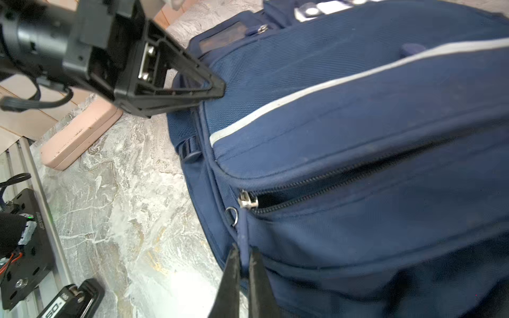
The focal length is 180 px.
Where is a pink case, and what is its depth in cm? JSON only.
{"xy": [71, 141], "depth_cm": 35.1}
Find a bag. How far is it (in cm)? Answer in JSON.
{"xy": [352, 137], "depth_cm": 9.2}
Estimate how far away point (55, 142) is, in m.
0.361
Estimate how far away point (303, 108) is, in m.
0.112
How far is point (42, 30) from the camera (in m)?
0.124
